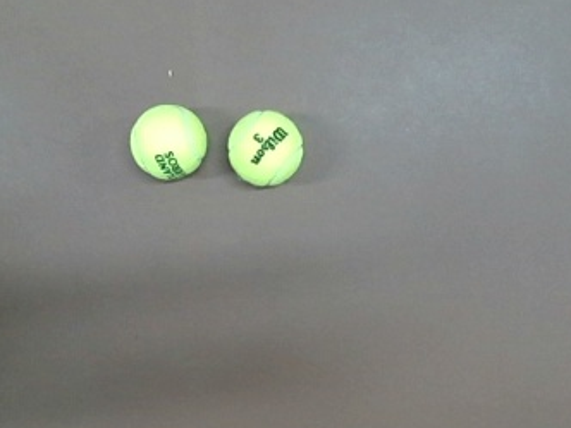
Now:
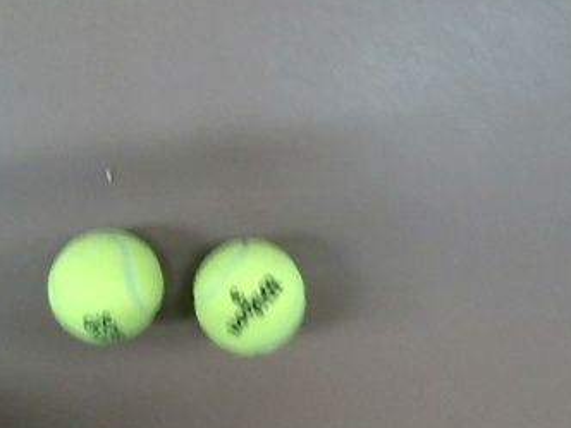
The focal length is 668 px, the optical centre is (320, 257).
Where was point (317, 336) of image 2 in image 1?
[311, 186]
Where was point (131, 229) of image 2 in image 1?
[186, 107]
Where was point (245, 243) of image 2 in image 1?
[263, 111]
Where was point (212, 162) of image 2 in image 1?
[240, 65]
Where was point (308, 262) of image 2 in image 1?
[305, 133]
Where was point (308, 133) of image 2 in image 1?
[304, 44]
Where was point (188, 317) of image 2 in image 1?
[222, 174]
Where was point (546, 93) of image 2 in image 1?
[461, 16]
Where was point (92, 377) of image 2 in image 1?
[154, 219]
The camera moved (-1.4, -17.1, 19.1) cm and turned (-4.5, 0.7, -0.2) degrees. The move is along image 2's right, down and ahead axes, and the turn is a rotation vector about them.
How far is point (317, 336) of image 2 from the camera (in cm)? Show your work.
Same point in image 1: (311, 186)
Lens distortion: small
Without the rotation = (311, 186) rotated by (4.5, -0.7, 0.2) degrees = (303, 132)
Parallax in y = 132 - 336 = -204 px
Pixels from centre = 132 - 257 = -125 px
Depth = (focal length × move down - pixels from centre × move ahead) / parallax = (668 × (-17.1) - (-125) × 19.1) / (-204) = (-11422.8 - (-2387.5)) / (-204) = -9035.3 / (-204) = 44.3 cm
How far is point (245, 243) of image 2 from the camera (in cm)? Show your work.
Same point in image 1: (263, 111)
Lens distortion: small
Without the rotation = (263, 111) rotated by (4.5, -0.7, 0.2) degrees = (254, 55)
Parallax in y = 55 - 243 = -188 px
Pixels from centre = 55 - 257 = -202 px
Depth = (focal length × move down - pixels from centre × move ahead) / parallax = (668 × (-17.1) - (-202) × 19.1) / (-188) = (-11422.8 - (-3858.2)) / (-188) = -7564.6 / (-188) = 40.2 cm
